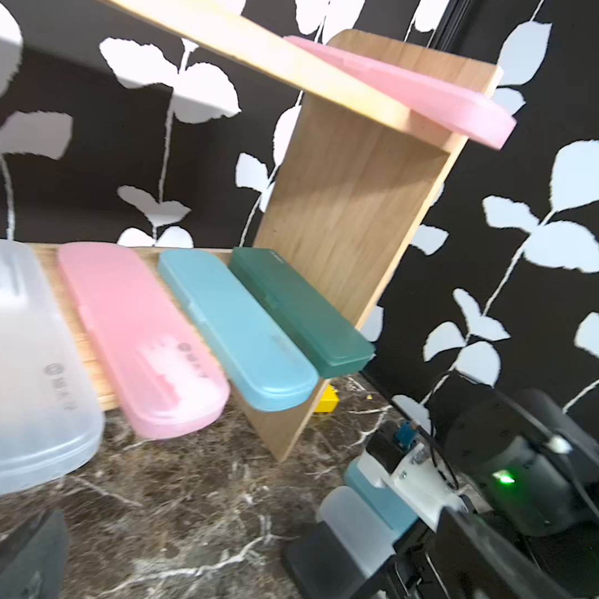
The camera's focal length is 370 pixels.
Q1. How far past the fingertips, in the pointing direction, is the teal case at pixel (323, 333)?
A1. about 26.1 centimetres

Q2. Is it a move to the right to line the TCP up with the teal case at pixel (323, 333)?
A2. yes

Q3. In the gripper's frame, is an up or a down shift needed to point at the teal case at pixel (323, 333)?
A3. down

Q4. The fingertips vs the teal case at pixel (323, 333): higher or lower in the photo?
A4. lower

